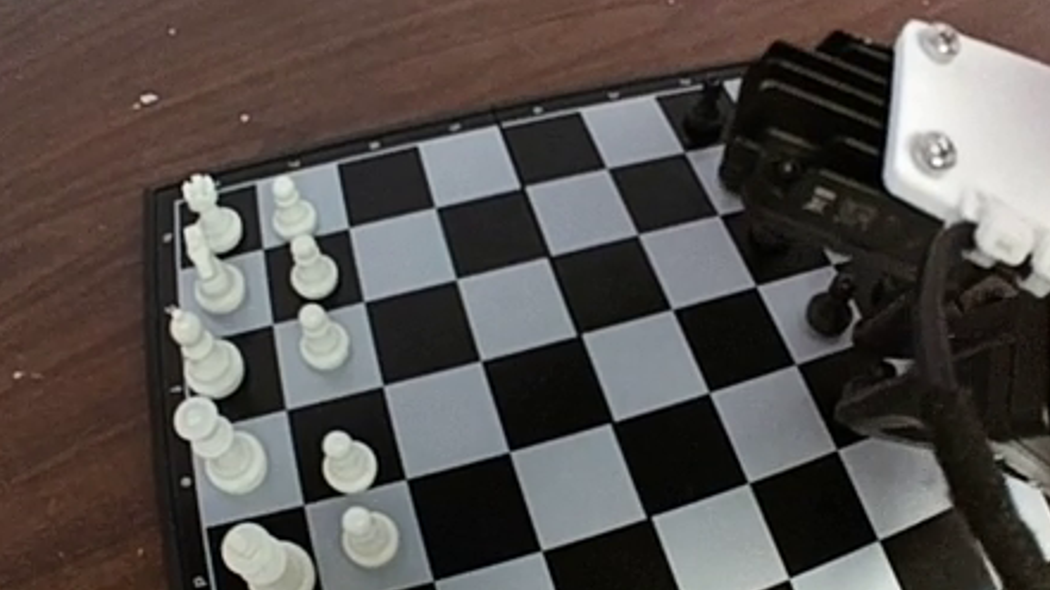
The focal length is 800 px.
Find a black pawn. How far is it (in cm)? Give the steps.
Position in the image: (696, 129)
Edges: (703, 86), (703, 146)
Apparent span = 146 − 86 = 60 px
True span ≈ 2.3 cm
Distance = focal length × true span ÷ apparent span = 800 × 2.3 ÷ 60 = 30.7 cm
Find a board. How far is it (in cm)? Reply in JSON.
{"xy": [589, 386], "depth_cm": 24.4}
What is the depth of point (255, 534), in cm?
17.2
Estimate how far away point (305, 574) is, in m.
0.200
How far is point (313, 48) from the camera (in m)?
0.348
